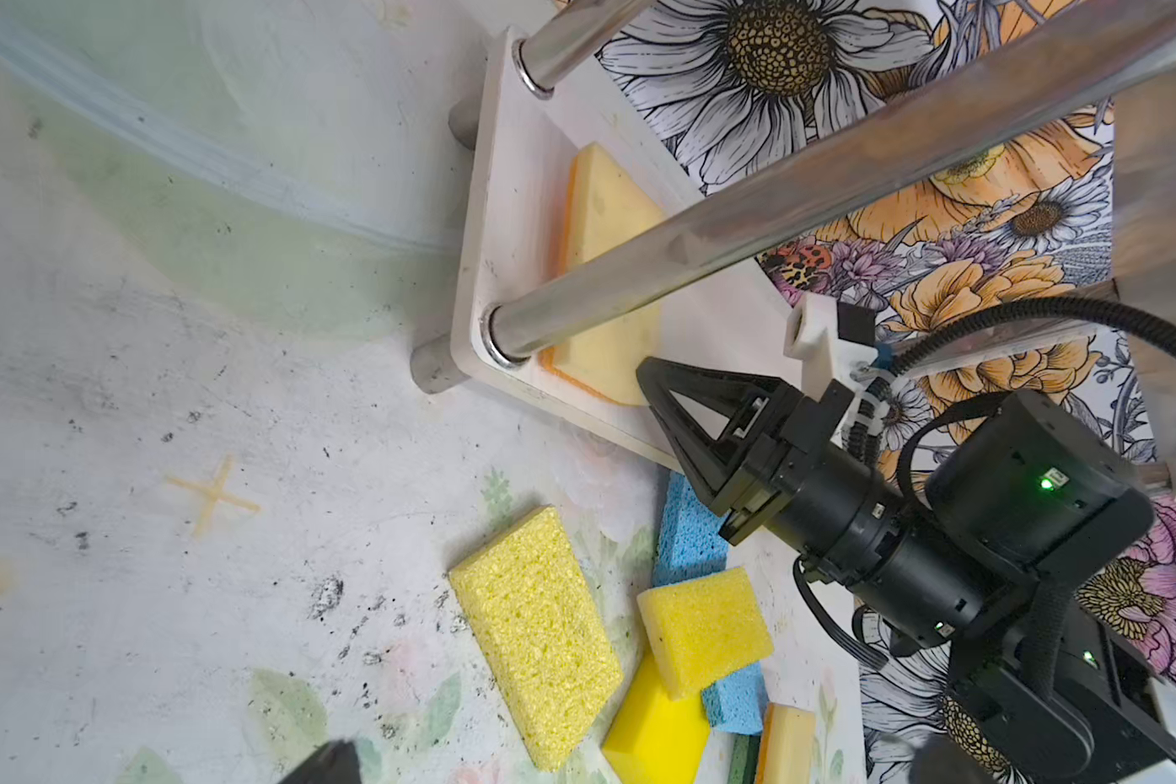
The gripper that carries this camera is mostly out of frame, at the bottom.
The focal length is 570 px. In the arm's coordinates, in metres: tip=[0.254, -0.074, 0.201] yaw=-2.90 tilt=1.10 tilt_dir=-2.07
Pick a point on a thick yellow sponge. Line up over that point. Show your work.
Thick yellow sponge: at (521, 584)
Where the gripper would land: (218, 684)
Error right in the picture ≈ 0.134 m
Error up in the picture ≈ 0.037 m
Picture right, in the arm's axes = (cos(yaw), sin(yaw)) = (cos(-2.90), sin(-2.90)) = (-0.971, -0.239)
Picture up, in the arm's axes = (-sin(yaw), cos(yaw)) = (0.239, -0.971)
Move = error right · picture right + error up · picture up = 0.134 · (-0.971, -0.239) + 0.037 · (0.239, -0.971) = (-0.121, -0.068) m
Goal = tip + move = (0.254, -0.074) + (-0.121, -0.068) = (0.133, -0.142) m
Length of the move = √((-0.121)² + (-0.068)²) = 0.139 m
Already lined up (within 0.02 m)? 0.139 ≥ 0.02, so no
